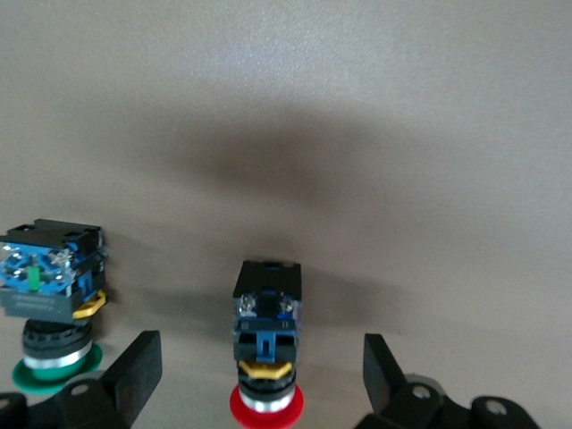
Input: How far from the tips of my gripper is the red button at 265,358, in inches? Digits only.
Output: 0.5
